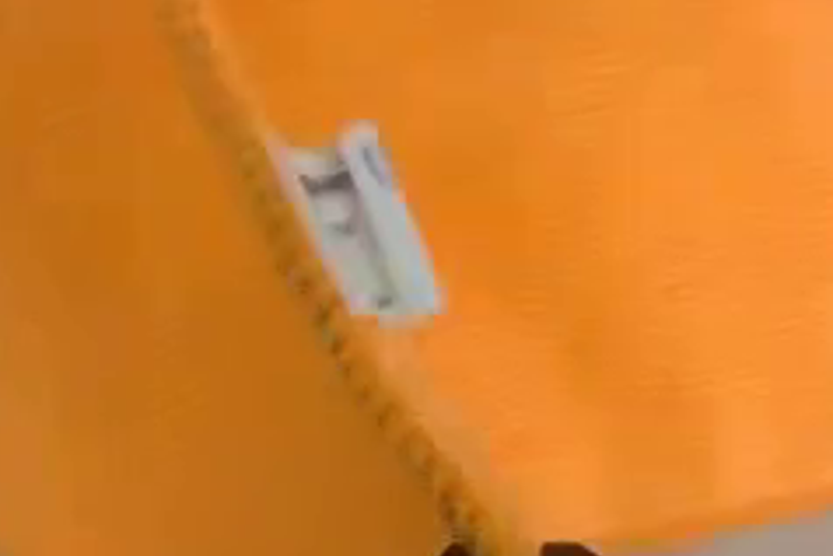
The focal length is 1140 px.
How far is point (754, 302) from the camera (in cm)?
18.4
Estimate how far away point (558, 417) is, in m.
0.178
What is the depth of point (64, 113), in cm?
15.1
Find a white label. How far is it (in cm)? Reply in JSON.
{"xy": [358, 229], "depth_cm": 16.3}
